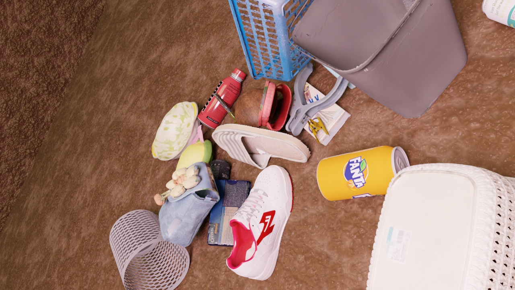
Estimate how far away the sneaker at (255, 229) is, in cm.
74.5
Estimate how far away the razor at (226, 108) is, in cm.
97.4
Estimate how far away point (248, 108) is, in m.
0.911
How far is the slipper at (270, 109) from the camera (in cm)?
78.1
